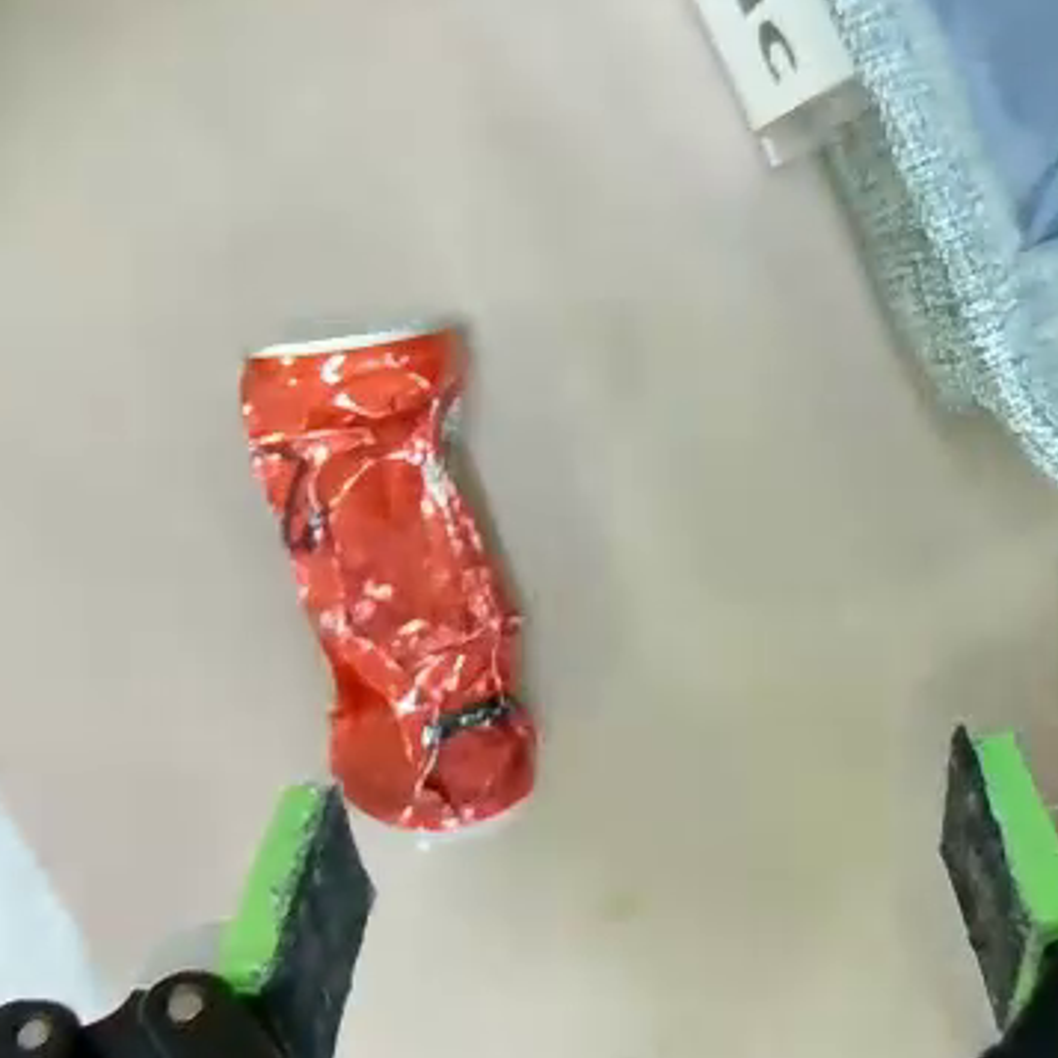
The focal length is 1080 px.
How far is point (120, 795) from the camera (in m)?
0.313
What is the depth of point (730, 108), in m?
0.248
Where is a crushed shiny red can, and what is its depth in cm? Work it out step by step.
Position in the image: (389, 573)
Edge pixels: (299, 602), (500, 561)
Size in the image = sqrt((500 - 299)^2 + (602 - 561)^2) = 205 px
Actual size: about 4.8 cm
Depth = focal length * actual size / size in the image = 1080 * 4.8 / 205 = 25.3 cm
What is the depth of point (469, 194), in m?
0.260
